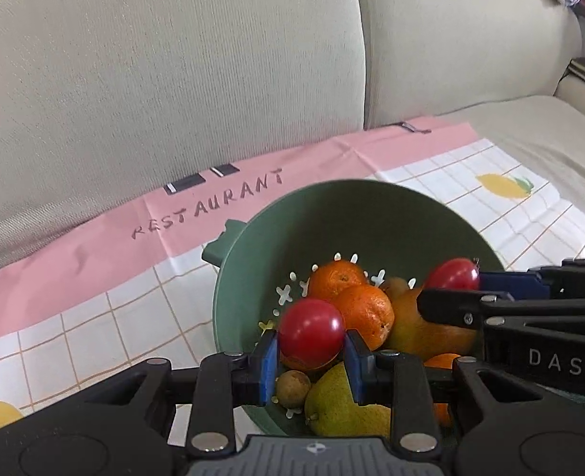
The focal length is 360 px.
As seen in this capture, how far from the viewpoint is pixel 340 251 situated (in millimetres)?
293

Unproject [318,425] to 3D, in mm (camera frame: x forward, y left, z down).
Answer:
(187, -14, 109)

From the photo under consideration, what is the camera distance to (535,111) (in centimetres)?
59.5

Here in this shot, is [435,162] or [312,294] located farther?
[435,162]

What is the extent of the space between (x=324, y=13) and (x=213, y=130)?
203mm

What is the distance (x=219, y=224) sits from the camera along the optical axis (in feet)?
1.075

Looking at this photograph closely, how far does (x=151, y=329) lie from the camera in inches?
10.10

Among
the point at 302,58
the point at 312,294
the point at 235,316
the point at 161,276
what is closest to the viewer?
the point at 235,316

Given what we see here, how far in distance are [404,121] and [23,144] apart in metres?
0.497

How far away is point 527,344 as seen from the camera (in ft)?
0.302

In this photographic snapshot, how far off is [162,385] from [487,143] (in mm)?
518

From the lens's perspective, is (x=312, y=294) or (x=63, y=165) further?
(x=63, y=165)

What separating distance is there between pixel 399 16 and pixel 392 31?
28 mm

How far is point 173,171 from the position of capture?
383 millimetres

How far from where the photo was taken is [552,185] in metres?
0.386

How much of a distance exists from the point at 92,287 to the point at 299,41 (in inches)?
13.75

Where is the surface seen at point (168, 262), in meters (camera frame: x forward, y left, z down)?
(0.295, 0.107, 0.020)

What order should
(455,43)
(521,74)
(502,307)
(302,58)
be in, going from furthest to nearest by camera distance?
(521,74) → (455,43) → (302,58) → (502,307)

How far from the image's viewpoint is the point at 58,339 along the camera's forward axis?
0.242 meters

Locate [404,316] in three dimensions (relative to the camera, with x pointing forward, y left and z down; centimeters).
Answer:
(22.3, -7.3, 5.1)

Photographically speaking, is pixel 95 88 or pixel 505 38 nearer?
pixel 95 88

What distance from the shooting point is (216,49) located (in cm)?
34.1

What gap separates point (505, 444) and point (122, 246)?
0.324m
